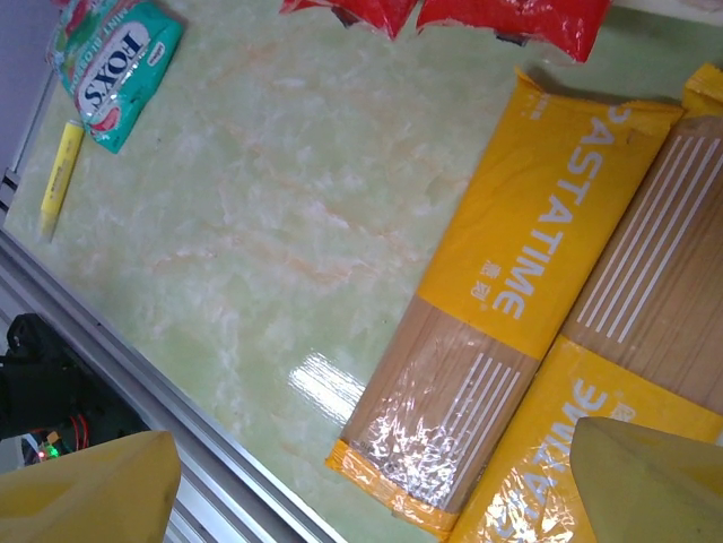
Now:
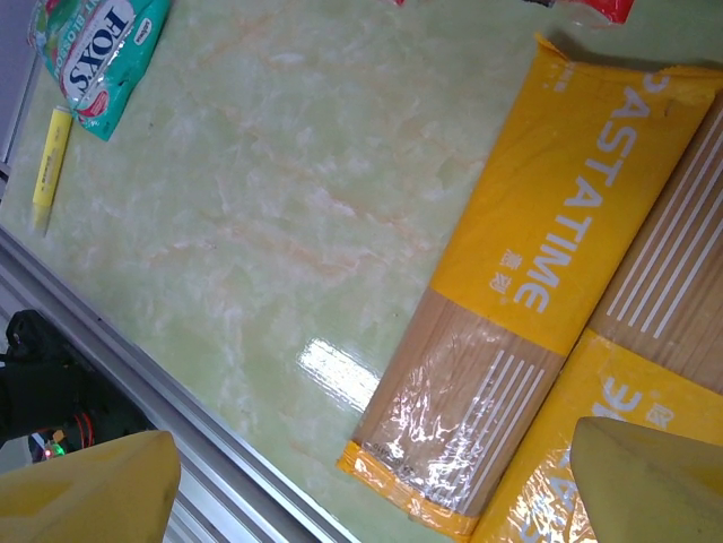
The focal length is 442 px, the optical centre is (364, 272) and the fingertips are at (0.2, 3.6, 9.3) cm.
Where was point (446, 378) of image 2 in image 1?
[430, 380]
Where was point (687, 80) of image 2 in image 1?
[646, 113]
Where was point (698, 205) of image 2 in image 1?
[657, 222]
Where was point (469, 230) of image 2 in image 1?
[453, 242]
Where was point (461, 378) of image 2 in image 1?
[443, 379]
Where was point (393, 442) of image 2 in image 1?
[379, 441]
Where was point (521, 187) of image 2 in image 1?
[500, 204]
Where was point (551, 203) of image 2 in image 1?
[527, 218]
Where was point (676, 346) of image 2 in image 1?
[637, 350]
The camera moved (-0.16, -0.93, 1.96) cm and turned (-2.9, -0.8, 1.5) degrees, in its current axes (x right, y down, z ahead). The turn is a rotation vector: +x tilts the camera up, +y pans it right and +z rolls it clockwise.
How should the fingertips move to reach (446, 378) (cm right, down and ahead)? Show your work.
Same point in image 1: (430, 380)
Lens distortion: small
With the camera's turn undone = (430, 380) rotated by (2.9, 0.8, -1.5) degrees = (438, 355)
Parallax in y = 355 - 378 = -23 px
Pixels from centre = 355 - 272 = 83 px
Depth = (focal length * move down - pixels from centre * move ahead) / parallax = (442 * (-0.93) - 83 * 1.96) / (-23) = (-411.06 - 162.68) / (-23) = -573.74 / (-23) = 24.9 cm
Right of the camera = (x - centre x) * depth / focal length = (446 - 364) * 24.9 / 442 = 4.6 cm
Down from the camera = (y - centre y) * depth / focal length = (378 - 272) * 24.9 / 442 = 6.0 cm
Offset = (right, down, depth) - fingertips = (4.6, 6.0, 24.9) - (0.2, 3.6, 9.3) = (4.4, 2.4, 15.6) cm
Between the fingers? no
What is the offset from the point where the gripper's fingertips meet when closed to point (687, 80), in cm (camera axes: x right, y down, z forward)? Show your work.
Same point in image 1: (646, 113)
Lens distortion: small
With the camera's turn undone = (646, 113) rotated by (2.9, 0.8, -1.5) degrees = (656, 78)
Parallax in x = 656 - 687 = -31 px
Pixels from centre = 656 - 364 = 292 px
Depth = (focal length * move right - pixels from centre * move ahead) / parallax = (442 * (-0.16) - 292 * 1.96) / (-31) = (-70.72 - 572.32) / (-31) = -643.04 / (-31) = 20.7 cm
Right of the camera ~ 15.4 cm
Down from the camera ~ -9.1 cm
Offset = (right, down, depth) - fingertips = (15.4, -9.1, 20.7) - (0.2, 3.6, 9.3) = (15.2, -12.7, 11.4) cm
Between the fingers? no
